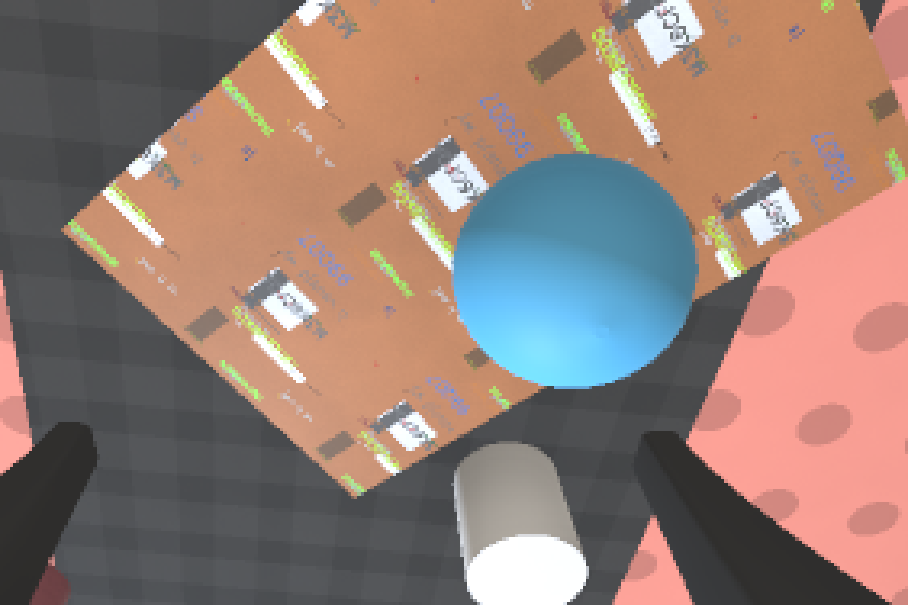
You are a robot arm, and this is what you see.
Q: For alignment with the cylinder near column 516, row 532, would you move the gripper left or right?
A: right
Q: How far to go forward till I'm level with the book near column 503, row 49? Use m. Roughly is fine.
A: 0.11
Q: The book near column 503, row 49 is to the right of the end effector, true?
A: yes
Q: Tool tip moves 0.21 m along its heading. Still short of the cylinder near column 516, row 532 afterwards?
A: no
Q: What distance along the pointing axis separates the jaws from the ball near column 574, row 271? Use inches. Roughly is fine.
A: 2
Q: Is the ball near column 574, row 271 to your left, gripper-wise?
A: no
